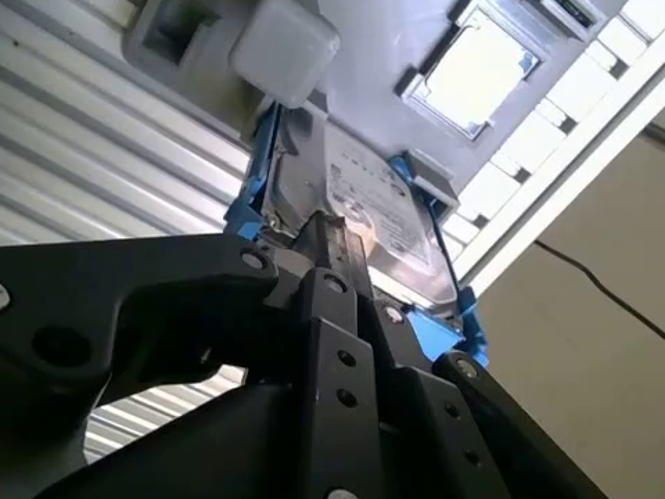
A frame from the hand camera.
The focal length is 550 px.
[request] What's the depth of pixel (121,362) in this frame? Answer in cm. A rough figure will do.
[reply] About 9 centimetres
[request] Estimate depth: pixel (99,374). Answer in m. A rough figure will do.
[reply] About 0.07 metres
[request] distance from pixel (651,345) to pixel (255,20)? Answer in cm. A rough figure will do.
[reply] About 167 centimetres
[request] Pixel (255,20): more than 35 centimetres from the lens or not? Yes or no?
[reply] No
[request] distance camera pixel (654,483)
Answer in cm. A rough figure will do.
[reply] About 187 centimetres
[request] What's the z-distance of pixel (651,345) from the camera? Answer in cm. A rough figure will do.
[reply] About 154 centimetres
